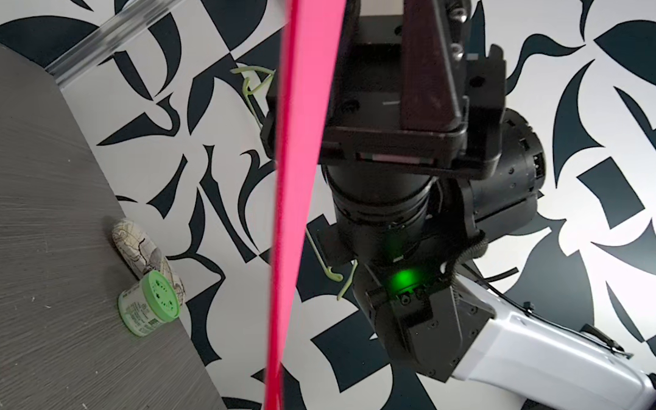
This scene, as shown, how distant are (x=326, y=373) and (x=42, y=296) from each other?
0.532 meters

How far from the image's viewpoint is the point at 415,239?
24.9 cm

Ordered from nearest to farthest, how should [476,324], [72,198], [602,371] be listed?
[476,324]
[602,371]
[72,198]

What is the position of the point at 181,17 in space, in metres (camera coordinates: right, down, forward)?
(-0.282, -0.334, 0.745)

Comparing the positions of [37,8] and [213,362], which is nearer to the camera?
[37,8]

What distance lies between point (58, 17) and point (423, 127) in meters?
0.728

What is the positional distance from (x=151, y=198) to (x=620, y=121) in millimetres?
809

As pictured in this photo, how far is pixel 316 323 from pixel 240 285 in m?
0.159

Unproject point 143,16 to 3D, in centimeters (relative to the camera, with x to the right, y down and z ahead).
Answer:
(-34.5, -32.8, 71.7)

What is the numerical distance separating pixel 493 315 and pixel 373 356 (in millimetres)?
536

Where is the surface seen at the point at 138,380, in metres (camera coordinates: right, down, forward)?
(-0.230, 0.200, 0.459)

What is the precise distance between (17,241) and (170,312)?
206 millimetres

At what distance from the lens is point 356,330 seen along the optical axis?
775 mm

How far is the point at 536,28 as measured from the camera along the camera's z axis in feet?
2.538

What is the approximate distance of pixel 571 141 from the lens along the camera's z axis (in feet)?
2.511

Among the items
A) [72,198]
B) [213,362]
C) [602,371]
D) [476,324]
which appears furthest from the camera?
[213,362]

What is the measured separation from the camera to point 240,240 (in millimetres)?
734

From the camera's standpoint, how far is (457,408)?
780mm

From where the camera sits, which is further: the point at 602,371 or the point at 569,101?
the point at 569,101

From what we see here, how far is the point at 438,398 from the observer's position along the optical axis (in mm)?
778

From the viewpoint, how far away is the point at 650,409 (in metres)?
0.345

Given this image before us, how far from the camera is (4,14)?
21.59 inches
